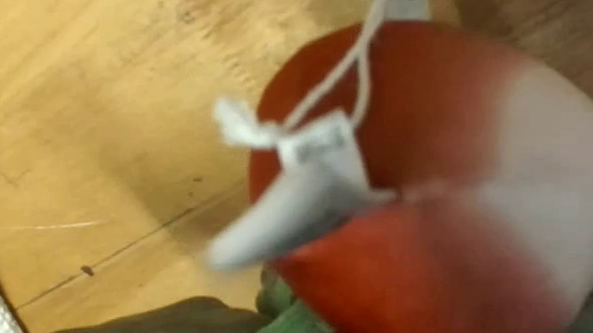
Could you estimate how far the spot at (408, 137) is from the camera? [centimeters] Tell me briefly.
From where the picture was taken, the spot at (408, 137) is about 11.0 centimeters away.

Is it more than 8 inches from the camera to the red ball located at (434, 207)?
no

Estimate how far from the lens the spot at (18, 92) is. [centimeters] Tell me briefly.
The spot at (18, 92) lies at roughly 26.6 centimeters from the camera.

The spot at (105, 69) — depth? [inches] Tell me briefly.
Looking through the camera, the spot at (105, 69) is about 10.0 inches away.

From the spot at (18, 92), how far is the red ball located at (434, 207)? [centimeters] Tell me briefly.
The distance from the spot at (18, 92) to the red ball located at (434, 207) is 20.5 centimeters.

